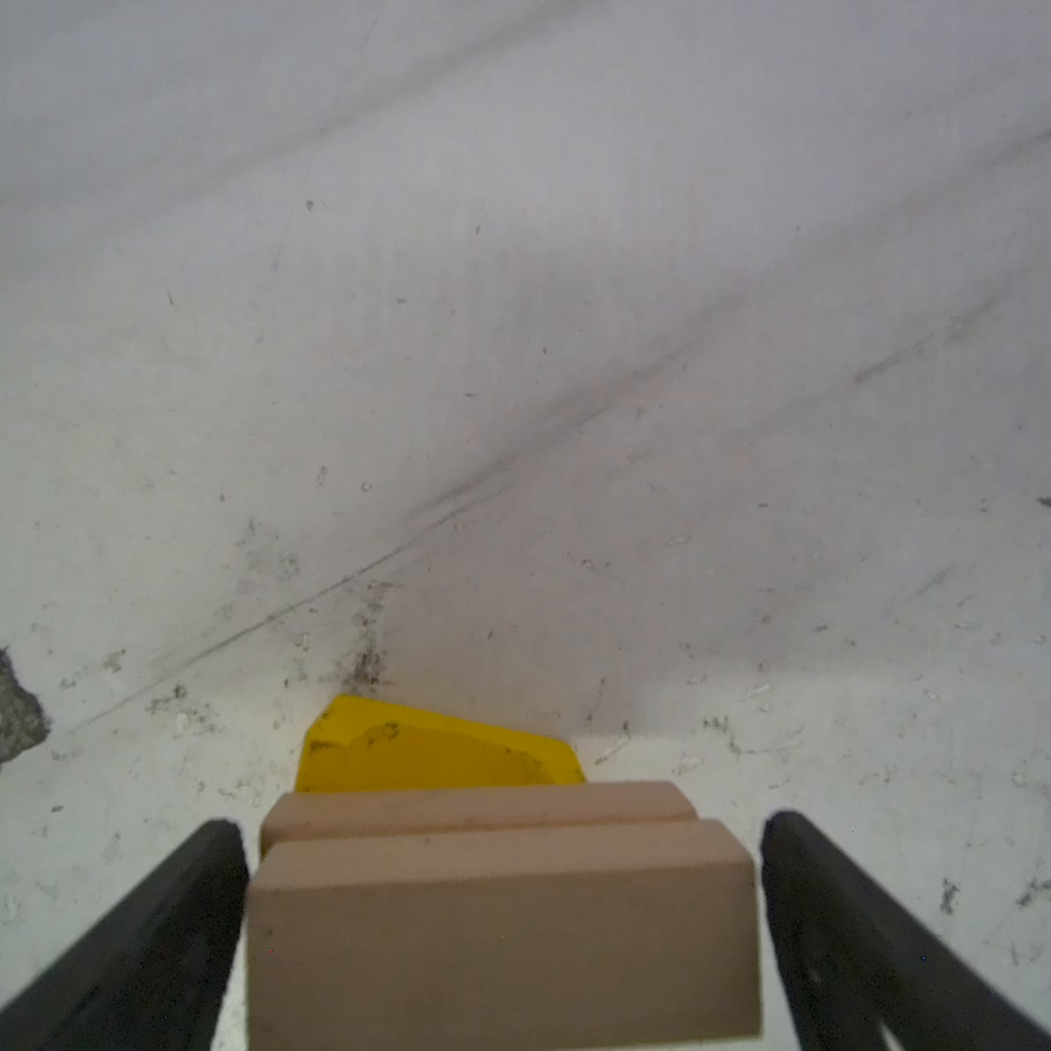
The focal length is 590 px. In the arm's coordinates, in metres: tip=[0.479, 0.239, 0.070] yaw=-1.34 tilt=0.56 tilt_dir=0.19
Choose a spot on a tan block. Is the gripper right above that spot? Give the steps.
Tan block: pixel (504, 939)
Going straight down, the gripper lands at: (490, 846)
Gap right in the picture ≈ 0.001 m
Gap up in the picture ≈ -0.002 m
Picture right, in the arm's axes = (cos(yaw), sin(yaw)) = (cos(-1.34), sin(-1.34)) = (0.229, -0.973)
Picture up, in the arm's axes = (-sin(yaw), cos(yaw)) = (0.973, 0.229)
Move = gap right × picture right + gap up × picture up = 0.001 × (0.229, -0.973) + (-0.002) × (0.973, 0.229) = (-0.002, -0.001) m
Target = tip + move = (0.479, 0.239) + (-0.002, -0.001) = (0.477, 0.238) m
Length of the move = √((-0.002)² + (-0.001)²) = 0.002 m
Lined up (within 0.02 m)? 0.002 < 0.02, so yes
